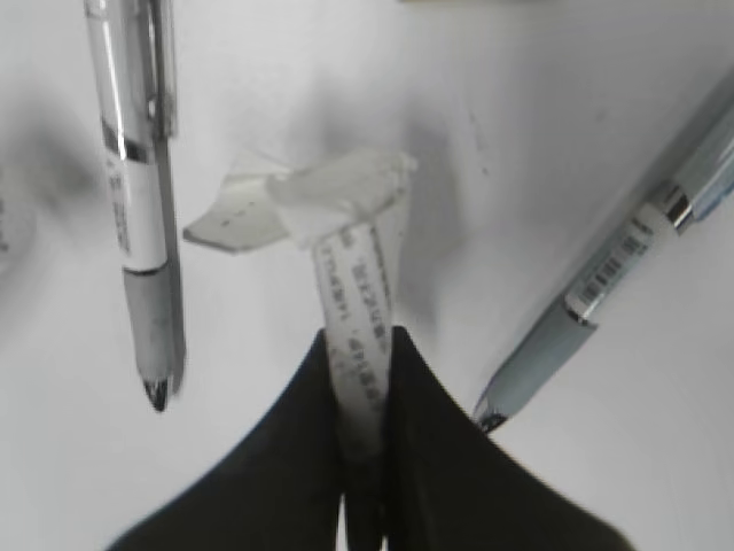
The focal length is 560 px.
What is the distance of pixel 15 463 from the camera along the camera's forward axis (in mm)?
203

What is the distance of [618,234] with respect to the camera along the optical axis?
14.2 centimetres

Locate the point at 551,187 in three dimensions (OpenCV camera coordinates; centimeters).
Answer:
(4.5, -1.6, 14.0)

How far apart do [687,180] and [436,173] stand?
2.25 inches

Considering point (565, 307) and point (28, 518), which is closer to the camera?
point (565, 307)

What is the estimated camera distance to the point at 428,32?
4.89 inches

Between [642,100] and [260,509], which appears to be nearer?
[260,509]

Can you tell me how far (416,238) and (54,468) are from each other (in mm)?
159

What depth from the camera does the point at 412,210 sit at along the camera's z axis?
0.145 metres

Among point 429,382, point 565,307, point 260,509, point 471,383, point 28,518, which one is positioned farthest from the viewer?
point 28,518

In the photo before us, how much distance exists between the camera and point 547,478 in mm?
190

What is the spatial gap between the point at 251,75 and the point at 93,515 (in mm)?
182

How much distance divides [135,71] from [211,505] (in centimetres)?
9.8

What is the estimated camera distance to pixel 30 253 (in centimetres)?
15.9

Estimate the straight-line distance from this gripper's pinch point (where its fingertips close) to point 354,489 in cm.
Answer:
2.8

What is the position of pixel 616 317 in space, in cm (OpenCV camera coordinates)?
(6.9, 1.8, 15.7)

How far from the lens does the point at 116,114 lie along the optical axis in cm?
12.8

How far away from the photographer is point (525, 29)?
0.123 meters

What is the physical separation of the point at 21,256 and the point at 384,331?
119 millimetres

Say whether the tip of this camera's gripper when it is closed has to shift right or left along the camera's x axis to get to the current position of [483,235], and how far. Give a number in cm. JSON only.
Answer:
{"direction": "right", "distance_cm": 3.1}

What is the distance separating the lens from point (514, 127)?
0.133 metres

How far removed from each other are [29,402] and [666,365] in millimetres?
201

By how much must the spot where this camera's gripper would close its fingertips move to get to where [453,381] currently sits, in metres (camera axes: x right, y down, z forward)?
(0.027, 0.013, 0.051)

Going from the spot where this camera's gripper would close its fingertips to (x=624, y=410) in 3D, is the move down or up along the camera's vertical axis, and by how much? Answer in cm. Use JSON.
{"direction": "down", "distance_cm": 2.2}

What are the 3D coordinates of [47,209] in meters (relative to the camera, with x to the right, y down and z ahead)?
(-0.086, -0.012, 0.151)

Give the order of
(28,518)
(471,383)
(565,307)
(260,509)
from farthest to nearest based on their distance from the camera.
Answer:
(28,518) → (471,383) → (565,307) → (260,509)

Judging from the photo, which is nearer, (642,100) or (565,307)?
(642,100)
